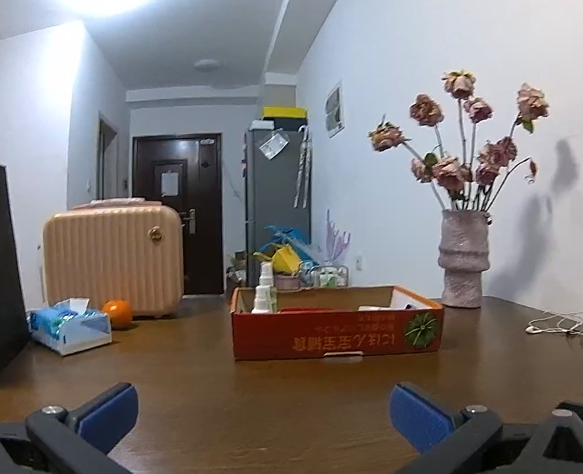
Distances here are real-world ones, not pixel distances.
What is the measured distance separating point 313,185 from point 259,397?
3.056 metres

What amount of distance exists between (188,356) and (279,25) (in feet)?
10.402

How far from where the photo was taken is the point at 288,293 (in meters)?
0.776

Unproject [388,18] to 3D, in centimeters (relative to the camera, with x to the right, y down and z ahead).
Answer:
(49.4, -110.4, 173.4)

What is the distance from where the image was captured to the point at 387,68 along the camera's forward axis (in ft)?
5.972

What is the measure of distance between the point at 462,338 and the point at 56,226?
2.714ft

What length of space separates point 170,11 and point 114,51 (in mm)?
949

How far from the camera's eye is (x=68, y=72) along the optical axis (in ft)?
8.665

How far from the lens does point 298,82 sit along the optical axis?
3.846 metres

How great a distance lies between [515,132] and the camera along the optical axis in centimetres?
97.1

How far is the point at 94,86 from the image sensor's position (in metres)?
3.246

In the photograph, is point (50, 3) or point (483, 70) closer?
point (483, 70)

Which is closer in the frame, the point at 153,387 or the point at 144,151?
the point at 153,387

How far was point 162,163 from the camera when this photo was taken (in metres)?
4.947

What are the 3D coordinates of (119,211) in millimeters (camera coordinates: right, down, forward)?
(-352, -59, 764)

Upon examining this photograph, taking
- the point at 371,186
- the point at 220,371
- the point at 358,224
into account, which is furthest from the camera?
the point at 358,224

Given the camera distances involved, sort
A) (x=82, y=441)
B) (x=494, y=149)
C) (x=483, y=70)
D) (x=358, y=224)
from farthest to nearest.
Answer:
(x=358, y=224)
(x=483, y=70)
(x=494, y=149)
(x=82, y=441)

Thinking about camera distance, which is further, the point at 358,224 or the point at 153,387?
the point at 358,224

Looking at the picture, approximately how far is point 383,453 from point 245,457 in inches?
4.75

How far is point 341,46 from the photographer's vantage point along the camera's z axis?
2.480m

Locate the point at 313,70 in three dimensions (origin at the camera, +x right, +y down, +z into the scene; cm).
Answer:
(21.0, -146.9, 327.0)

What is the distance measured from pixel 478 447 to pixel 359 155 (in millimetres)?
2314

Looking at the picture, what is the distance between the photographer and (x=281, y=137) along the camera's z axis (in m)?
3.455
